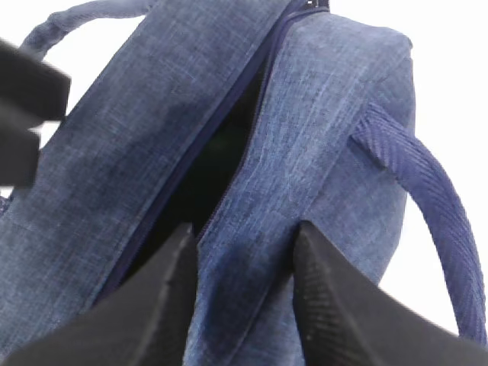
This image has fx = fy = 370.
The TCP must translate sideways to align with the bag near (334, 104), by 29 millimeters right.
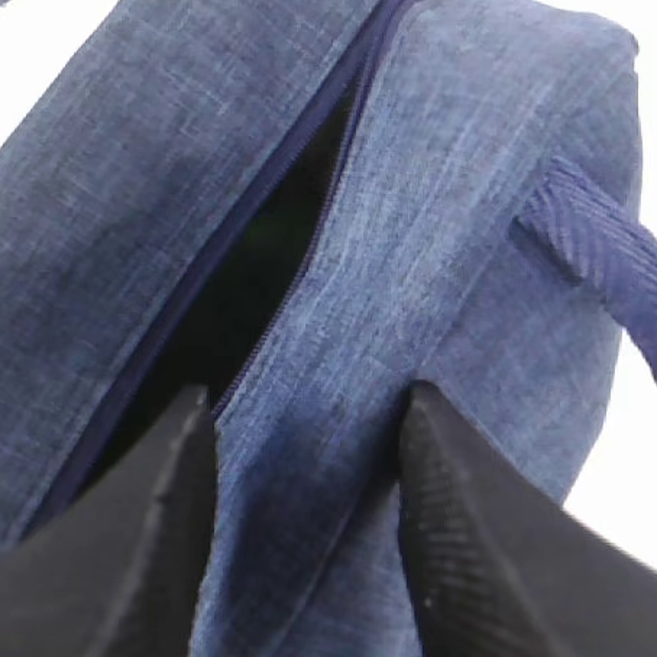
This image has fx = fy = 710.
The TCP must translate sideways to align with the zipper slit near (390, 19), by 17 millimeters right.
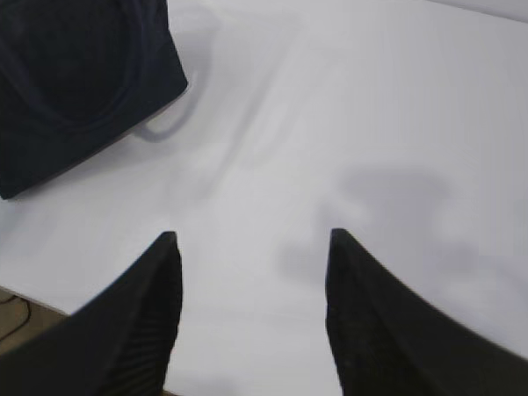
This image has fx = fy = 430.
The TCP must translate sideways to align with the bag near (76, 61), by 143 millimeters left.
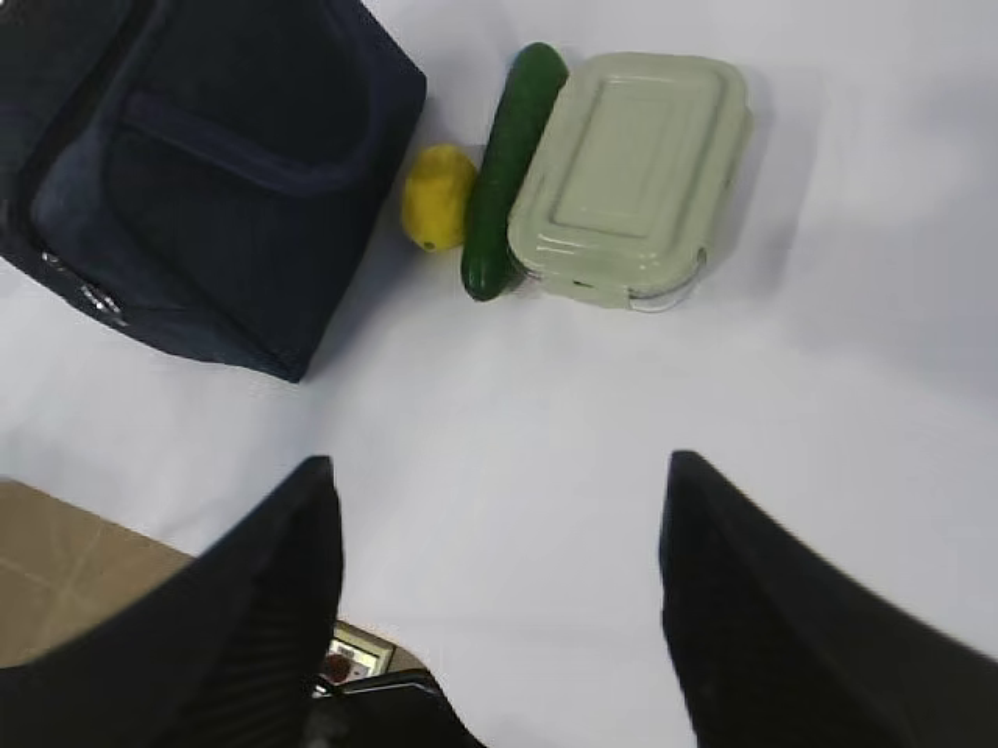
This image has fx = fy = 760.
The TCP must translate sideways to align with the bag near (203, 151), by 121 millimeters left.
